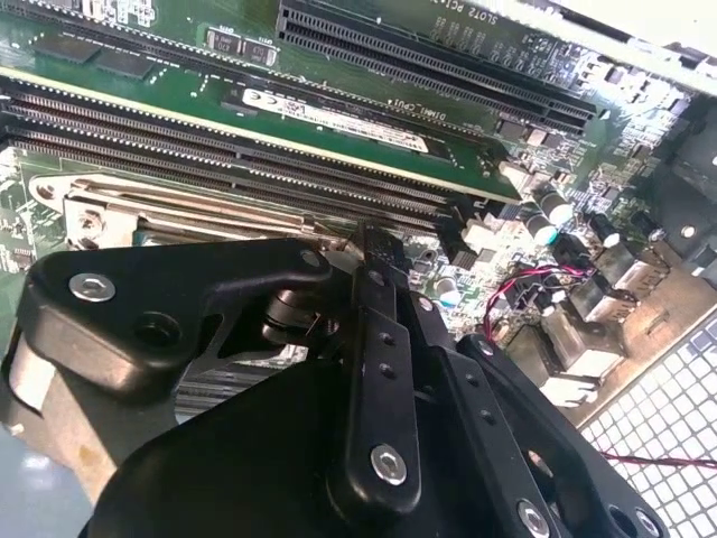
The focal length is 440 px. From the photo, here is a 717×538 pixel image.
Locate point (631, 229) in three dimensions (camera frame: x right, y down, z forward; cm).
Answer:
(10.2, -1.5, 16.4)

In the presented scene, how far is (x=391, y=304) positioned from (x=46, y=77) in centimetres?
8.8

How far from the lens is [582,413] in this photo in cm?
18.7

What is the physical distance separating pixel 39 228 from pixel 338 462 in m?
0.134

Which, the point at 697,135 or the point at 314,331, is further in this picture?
the point at 697,135

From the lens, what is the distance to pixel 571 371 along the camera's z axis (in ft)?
0.576

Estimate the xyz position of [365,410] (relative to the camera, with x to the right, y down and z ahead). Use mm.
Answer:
(1, 23, 70)

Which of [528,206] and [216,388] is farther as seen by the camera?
[216,388]

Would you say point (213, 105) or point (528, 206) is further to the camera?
point (528, 206)

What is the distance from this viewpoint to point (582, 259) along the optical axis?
0.511 feet

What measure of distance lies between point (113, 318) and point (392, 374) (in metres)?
0.048

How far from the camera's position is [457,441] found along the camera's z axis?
0.077 m

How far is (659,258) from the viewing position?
0.161 metres

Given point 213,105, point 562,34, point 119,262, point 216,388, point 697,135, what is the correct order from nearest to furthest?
point 562,34 → point 119,262 → point 213,105 → point 697,135 → point 216,388

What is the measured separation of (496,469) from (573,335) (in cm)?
12.3

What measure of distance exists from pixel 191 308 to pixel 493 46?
102 mm

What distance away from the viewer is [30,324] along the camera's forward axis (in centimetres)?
6.6

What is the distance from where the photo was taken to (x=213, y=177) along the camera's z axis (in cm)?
13.1

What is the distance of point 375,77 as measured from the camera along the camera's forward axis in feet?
0.397

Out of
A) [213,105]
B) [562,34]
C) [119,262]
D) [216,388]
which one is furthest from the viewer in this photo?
[216,388]

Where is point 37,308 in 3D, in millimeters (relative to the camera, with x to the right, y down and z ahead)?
(-47, 6, 64)

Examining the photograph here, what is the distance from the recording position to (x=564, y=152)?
142 mm

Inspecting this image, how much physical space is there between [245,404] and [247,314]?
3.4cm
